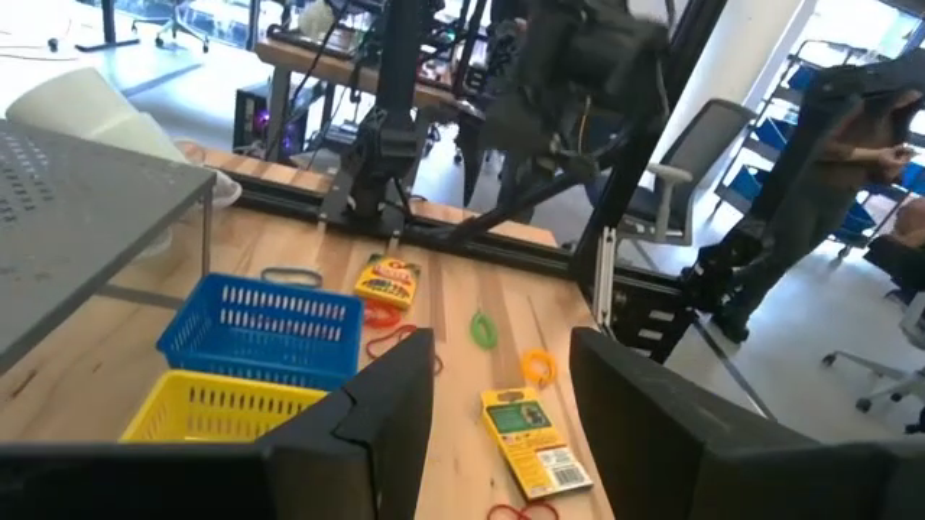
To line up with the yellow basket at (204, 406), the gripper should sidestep left.
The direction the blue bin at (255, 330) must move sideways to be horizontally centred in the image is right.
